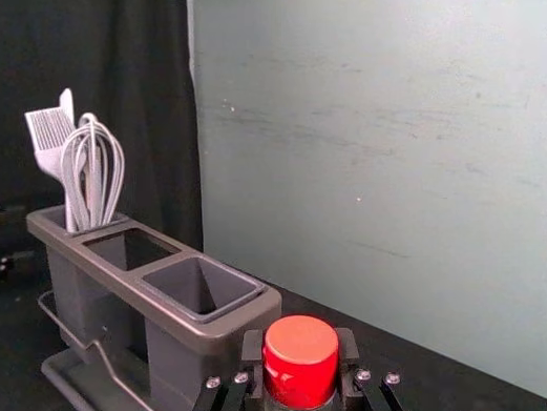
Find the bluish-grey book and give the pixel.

I can't spot any bluish-grey book.

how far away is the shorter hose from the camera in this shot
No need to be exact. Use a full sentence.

This photo doesn't show any shorter hose.

I need to know which of point (193, 272) and point (430, 323) is farther from the camera. Use a full sentence.

As for point (193, 272) and point (430, 323), the farther away is point (430, 323).

Check whether the camera can see a red cap. Answer yes or no.

Yes.

